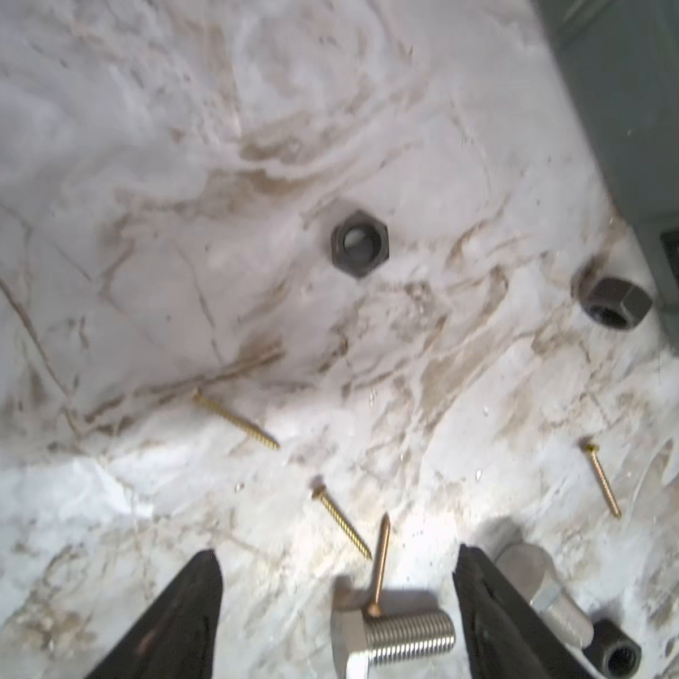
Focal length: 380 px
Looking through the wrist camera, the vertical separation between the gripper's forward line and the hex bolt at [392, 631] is eight centimetres down.
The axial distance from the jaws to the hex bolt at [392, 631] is three centimetres.
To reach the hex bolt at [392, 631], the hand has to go right.
